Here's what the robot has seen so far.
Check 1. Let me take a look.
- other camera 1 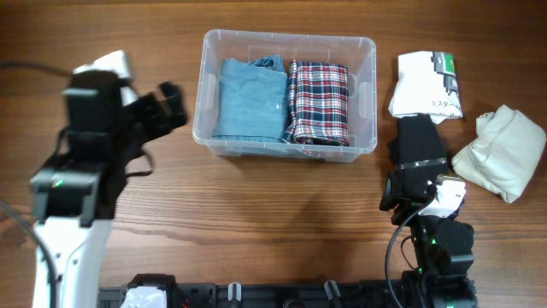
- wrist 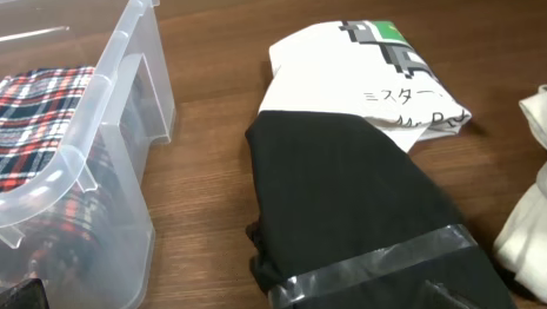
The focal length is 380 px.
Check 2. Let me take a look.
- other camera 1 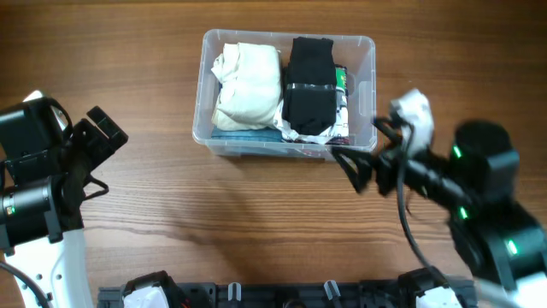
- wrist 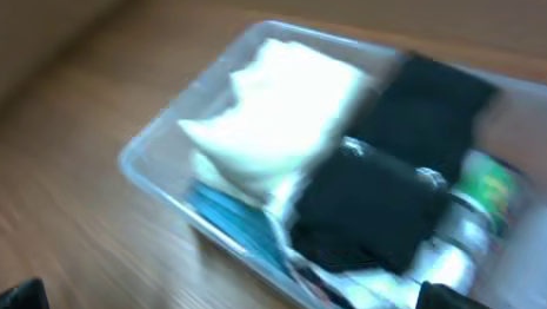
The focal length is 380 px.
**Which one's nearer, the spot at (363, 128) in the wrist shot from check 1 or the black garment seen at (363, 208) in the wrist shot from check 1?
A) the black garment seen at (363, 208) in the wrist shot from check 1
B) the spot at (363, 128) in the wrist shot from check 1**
A

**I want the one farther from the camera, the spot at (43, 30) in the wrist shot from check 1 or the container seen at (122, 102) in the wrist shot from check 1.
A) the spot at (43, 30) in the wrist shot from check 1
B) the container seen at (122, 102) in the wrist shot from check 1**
A

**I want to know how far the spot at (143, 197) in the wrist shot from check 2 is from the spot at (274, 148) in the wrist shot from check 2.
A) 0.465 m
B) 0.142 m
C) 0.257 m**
C

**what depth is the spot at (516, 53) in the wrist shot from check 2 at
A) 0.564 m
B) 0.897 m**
A

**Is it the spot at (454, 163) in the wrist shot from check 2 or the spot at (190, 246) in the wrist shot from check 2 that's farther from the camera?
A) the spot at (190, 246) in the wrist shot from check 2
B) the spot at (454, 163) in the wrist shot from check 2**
A

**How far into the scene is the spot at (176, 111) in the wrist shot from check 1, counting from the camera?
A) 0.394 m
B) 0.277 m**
A

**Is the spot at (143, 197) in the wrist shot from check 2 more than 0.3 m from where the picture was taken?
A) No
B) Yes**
B

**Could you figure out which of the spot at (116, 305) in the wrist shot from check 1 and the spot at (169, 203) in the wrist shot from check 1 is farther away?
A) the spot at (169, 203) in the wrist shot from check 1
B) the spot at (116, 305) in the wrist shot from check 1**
A

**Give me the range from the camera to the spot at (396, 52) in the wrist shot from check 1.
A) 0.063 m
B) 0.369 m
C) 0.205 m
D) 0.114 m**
B

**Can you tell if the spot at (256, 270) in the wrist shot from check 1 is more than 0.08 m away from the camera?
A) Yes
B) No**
A

